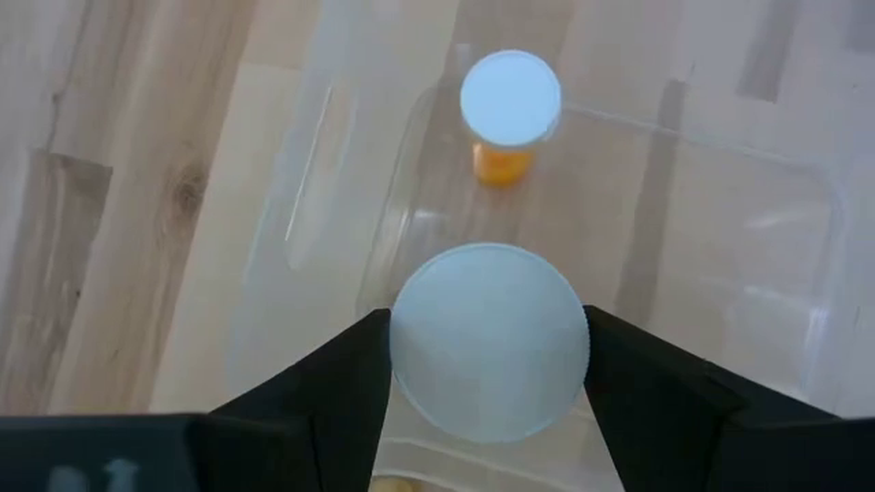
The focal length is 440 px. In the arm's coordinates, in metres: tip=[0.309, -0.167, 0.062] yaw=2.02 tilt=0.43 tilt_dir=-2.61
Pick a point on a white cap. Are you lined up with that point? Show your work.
White cap: pixel (488, 340)
Where the gripper would land: (482, 327)
Gap right in the picture ≈ 0.000 m
Gap up in the picture ≈ -0.001 m
Picture right, in the arm's axes = (cos(yaw), sin(yaw)) = (cos(2.02), sin(2.02)) = (-0.434, 0.901)
Picture up, in the arm's axes = (-sin(yaw), cos(yaw)) = (-0.901, -0.434)
Move = gap right * picture right + gap up * picture up = 0.000 * (-0.434, 0.901) + (-0.001) * (-0.901, -0.434) = (0.001, 0.000) m
New position = tip + move = (0.309, -0.167) + (0.001, 0.000) = (0.310, -0.167) m
Length of the move = sqrt(0.001^2 + 0.000^2) = 0.001 m
Lined up (within 0.02 m)? 0.001 < 0.02, so yes
